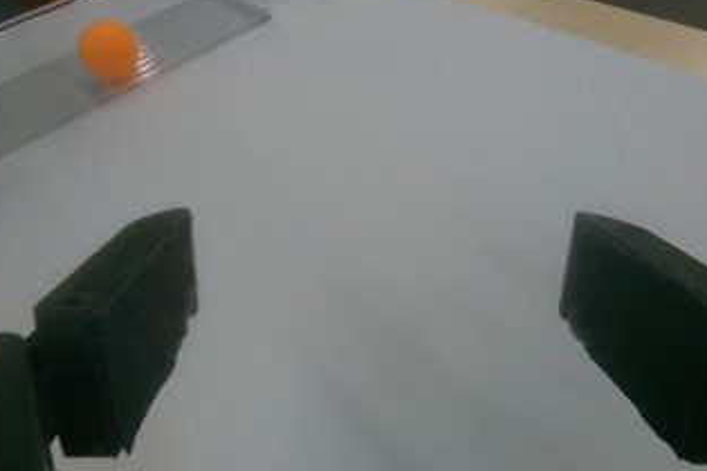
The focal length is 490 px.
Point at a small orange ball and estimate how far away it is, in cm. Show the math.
Location: (108, 45)
Edges: (107, 21), (107, 79)
Size in the image = 79 - 21 = 58 px
True size: about 4.0 cm
Depth = focal length * true size / size in the image = 490 * 4.0 / 58 = 33.8 cm
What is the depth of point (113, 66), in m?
0.34
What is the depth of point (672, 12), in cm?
156.1
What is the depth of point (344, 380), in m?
0.19
